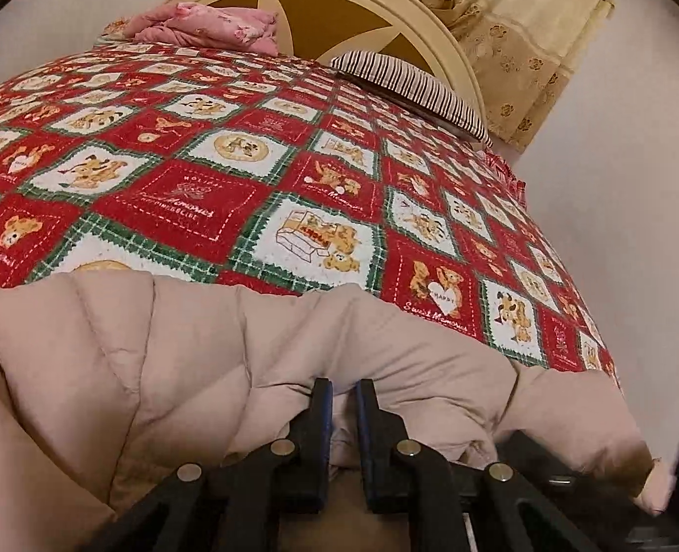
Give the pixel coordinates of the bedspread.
(x=248, y=166)
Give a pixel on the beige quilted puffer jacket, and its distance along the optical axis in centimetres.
(x=179, y=355), 9.1 cm
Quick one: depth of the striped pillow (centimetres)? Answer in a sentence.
The striped pillow sits about 85.0 cm away.
